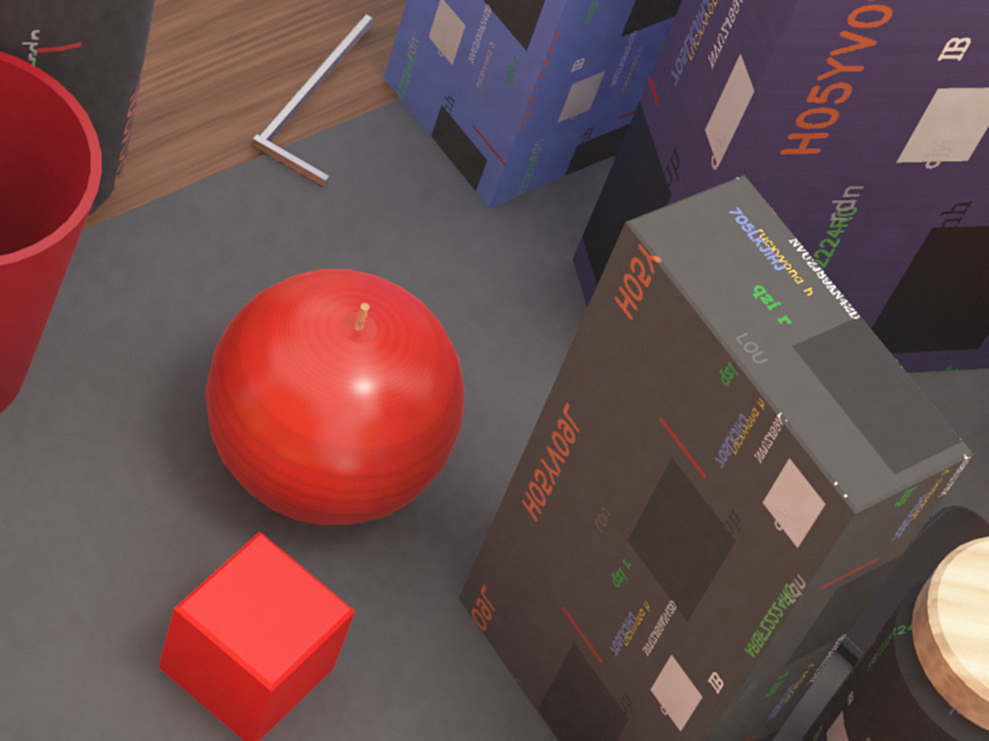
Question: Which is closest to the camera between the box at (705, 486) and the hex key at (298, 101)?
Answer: box

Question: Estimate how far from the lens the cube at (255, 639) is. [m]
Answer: 0.692

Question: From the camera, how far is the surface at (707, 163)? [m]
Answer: 0.738

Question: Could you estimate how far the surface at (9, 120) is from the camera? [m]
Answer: 0.726

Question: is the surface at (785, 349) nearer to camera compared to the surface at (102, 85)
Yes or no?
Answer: yes

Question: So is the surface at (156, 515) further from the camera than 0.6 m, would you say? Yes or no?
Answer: yes

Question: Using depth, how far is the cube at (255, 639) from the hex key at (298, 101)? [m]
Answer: 0.237

